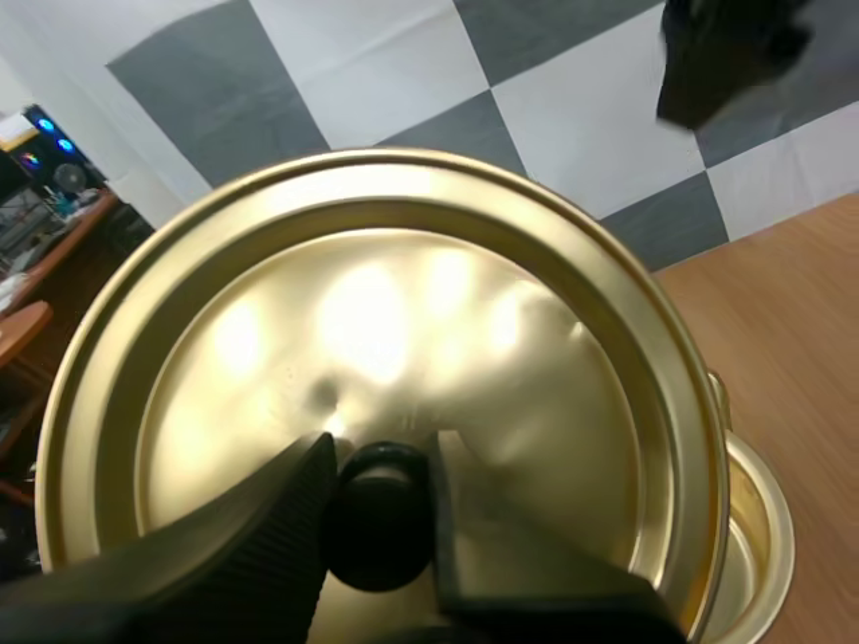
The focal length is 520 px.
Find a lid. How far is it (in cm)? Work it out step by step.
Pixel: (368, 295)
Edge pixels: (73, 342), (716, 411)
Apparent size = √((716 − 73)² + (411 − 342)²) = 647 px
Real size ≈ 17.2 cm
Distance from the camera = focal length × real size ÷ apparent size = 520 × 17.2 ÷ 647 = 13.8 cm
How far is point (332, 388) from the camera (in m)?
0.143
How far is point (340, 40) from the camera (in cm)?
45.0
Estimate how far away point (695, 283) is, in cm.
50.4
